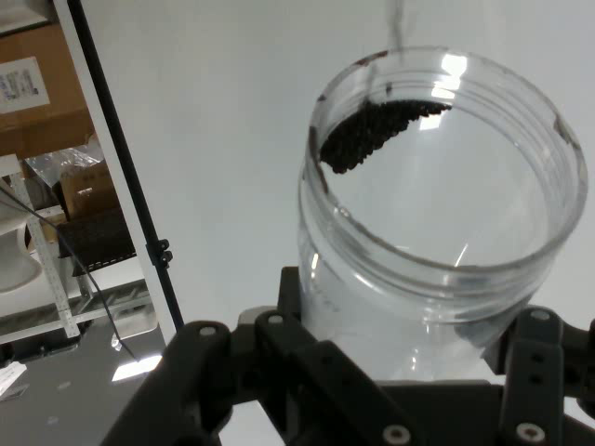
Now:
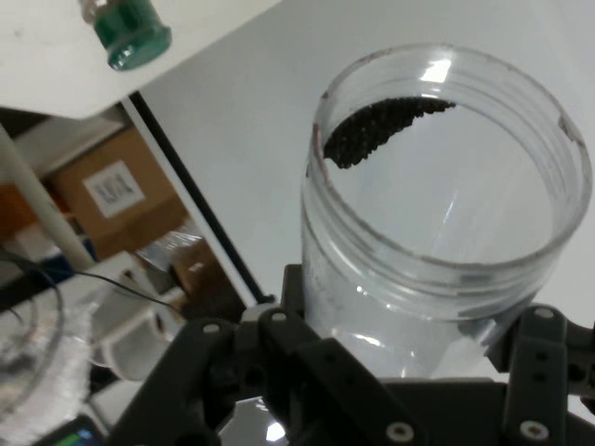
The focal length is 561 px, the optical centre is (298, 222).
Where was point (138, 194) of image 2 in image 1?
[44, 98]
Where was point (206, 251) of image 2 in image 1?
[103, 177]
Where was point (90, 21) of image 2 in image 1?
out of view
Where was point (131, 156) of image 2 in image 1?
[46, 56]
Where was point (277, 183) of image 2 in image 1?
[199, 130]
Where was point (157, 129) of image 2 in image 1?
[86, 36]
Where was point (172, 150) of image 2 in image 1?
[97, 63]
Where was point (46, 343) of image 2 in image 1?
out of view
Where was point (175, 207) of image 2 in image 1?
[81, 122]
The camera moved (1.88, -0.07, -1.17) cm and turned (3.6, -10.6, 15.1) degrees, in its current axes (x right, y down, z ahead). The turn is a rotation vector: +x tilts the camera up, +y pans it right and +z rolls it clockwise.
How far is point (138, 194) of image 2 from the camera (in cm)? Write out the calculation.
In image 1: (44, 98)
Lens distortion: small
Without the rotation = (44, 98) rotated by (-3.6, 10.6, -15.1) degrees = (144, 193)
Disparity in x = 144 − 138 = 6 px, too small to triangulate
Estimated depth ≈ 121.2 cm
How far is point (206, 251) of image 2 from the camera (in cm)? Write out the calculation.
In image 1: (103, 177)
Lens distortion: small
Without the rotation = (103, 177) rotated by (-3.6, 10.6, -15.1) degrees = (212, 250)
Disparity in x = 212 − 206 = 6 px, too small to triangulate
Estimated depth ≈ 161.0 cm
